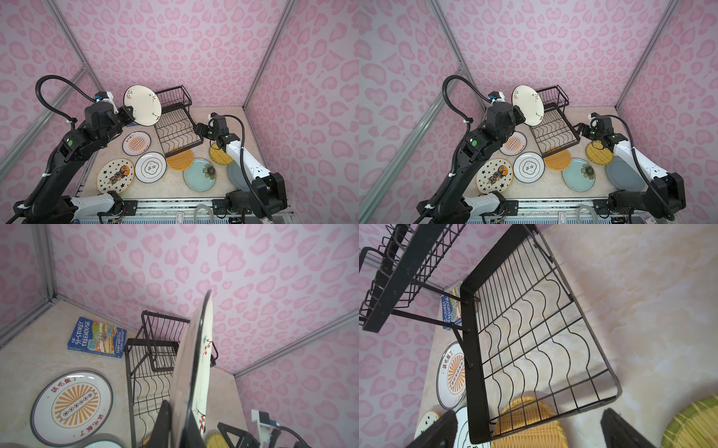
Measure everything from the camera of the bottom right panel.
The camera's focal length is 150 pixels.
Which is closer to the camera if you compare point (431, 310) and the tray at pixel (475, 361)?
That would be the tray at pixel (475, 361).
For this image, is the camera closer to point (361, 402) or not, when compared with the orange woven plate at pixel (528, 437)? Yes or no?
No.
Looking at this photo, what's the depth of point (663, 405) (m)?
Its depth is about 0.208 m.
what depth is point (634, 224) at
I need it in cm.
Its depth is about 27.4 cm.
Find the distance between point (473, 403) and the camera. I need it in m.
Roughly 0.331 m from the viewpoint.
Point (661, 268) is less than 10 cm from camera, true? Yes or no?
No.
